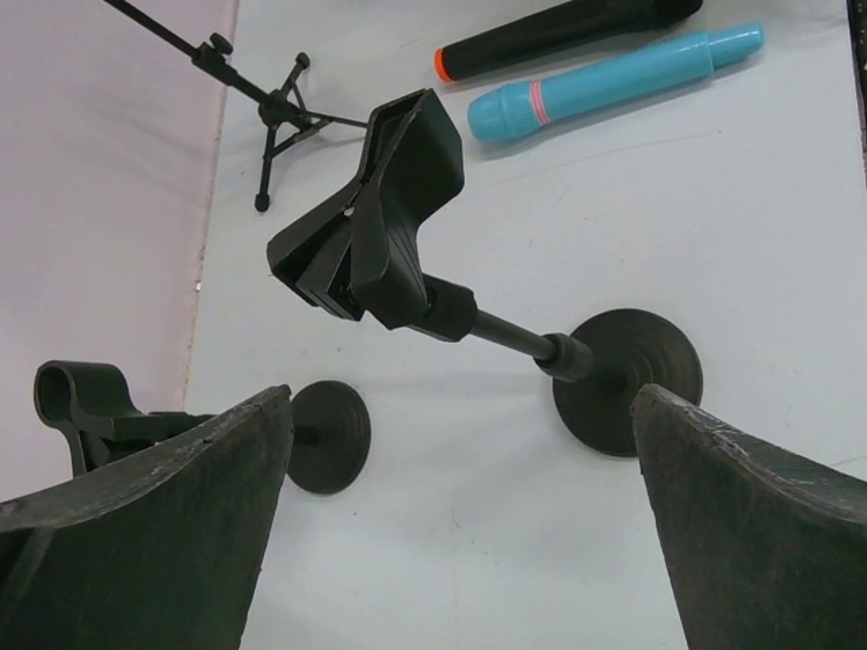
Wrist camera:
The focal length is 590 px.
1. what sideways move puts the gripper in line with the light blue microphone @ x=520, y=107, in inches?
For the light blue microphone @ x=520, y=107: 1.9 in right.
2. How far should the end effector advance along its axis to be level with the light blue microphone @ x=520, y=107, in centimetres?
Around 38.0 cm forward.
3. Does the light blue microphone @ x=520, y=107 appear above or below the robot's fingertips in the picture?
In the picture, the light blue microphone @ x=520, y=107 is above the robot's fingertips.
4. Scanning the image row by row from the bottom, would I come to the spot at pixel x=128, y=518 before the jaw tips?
Yes.
